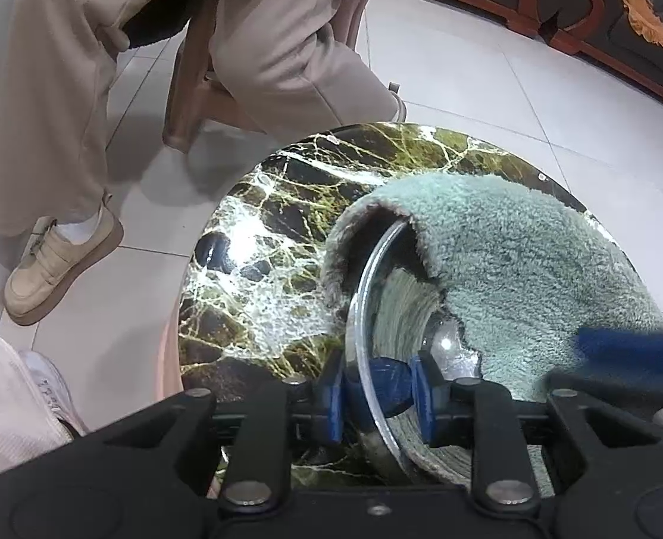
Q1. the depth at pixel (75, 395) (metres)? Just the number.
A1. 0.604

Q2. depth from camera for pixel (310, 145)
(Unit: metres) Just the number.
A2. 0.244

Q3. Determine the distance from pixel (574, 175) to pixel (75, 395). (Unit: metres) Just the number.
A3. 1.297

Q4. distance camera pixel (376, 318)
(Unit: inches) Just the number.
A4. 5.0

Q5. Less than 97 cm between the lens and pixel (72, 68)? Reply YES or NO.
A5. YES

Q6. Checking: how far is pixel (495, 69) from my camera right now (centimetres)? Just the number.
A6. 131.2

